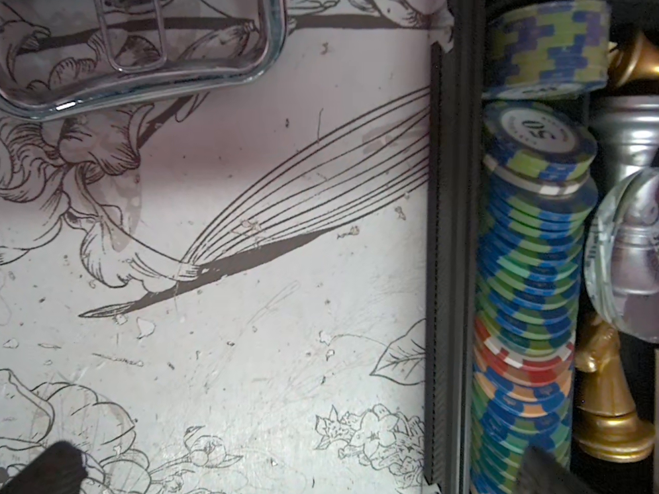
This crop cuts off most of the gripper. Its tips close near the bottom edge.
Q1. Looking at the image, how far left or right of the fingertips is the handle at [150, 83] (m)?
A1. left 0.051

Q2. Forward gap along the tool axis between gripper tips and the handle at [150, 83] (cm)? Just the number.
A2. 9.3

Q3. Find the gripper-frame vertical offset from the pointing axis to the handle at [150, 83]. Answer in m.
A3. up 0.057

